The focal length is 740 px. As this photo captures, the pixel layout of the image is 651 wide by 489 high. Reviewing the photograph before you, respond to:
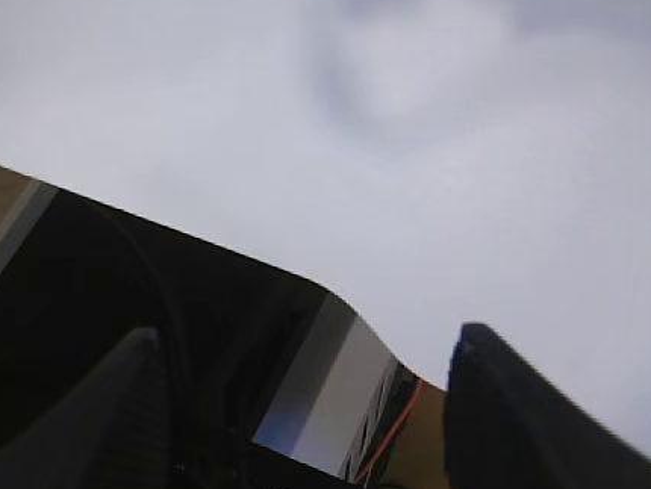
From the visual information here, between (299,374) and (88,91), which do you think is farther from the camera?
(299,374)

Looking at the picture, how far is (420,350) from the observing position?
0.931ft

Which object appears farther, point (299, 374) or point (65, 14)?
point (299, 374)

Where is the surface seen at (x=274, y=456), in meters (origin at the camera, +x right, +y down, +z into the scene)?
(-0.026, 0.109, 0.393)

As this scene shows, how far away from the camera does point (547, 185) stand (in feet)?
0.818

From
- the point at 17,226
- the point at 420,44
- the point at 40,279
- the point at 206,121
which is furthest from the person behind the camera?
the point at 17,226

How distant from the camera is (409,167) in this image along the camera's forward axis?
257 mm

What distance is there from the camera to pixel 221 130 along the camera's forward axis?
267mm

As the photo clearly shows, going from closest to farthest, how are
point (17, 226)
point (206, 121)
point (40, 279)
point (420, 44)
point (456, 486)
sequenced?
point (456, 486) → point (420, 44) → point (206, 121) → point (40, 279) → point (17, 226)

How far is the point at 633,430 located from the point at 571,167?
0.334 ft

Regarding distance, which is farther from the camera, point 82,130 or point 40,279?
point 40,279

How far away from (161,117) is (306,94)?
56mm

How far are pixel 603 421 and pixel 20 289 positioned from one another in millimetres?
415

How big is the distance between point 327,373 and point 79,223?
0.243 m

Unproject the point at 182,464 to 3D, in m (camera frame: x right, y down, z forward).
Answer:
(-0.071, 0.108, 0.377)

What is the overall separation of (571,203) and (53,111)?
191 millimetres

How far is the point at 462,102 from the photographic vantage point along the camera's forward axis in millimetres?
244

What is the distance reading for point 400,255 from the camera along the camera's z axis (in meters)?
0.271

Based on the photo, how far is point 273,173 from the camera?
0.883 ft

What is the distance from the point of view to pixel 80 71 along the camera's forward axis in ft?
0.886

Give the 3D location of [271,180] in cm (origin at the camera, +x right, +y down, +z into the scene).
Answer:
(-2.0, -2.3, 27.0)

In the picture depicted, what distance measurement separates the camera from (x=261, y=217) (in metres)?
0.277

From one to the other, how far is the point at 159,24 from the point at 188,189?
6.1 cm
